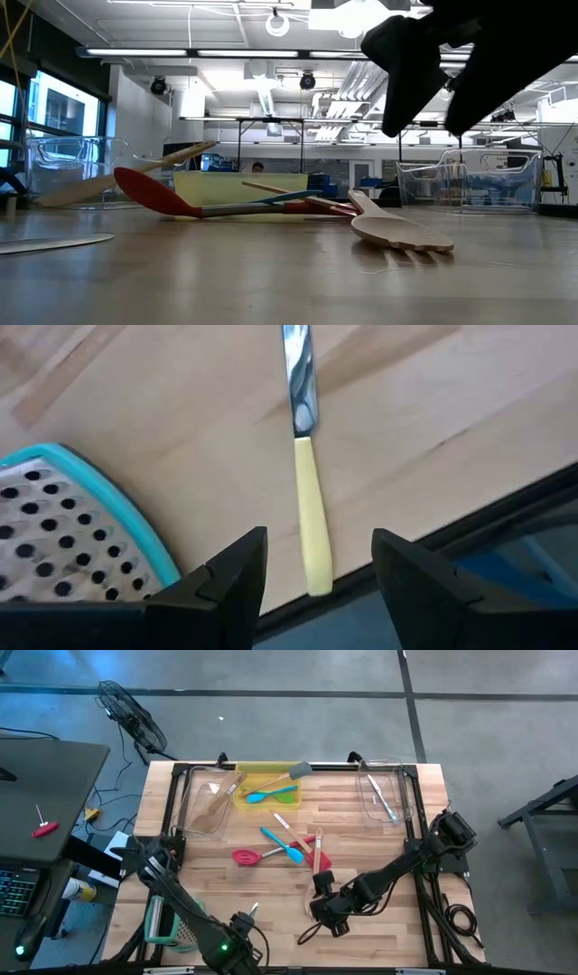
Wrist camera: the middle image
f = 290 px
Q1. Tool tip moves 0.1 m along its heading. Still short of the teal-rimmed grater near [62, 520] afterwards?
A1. Nope

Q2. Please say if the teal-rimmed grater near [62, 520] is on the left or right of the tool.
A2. Left, I think.

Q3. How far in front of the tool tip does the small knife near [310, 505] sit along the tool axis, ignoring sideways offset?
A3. 0.077 m along the approach axis.

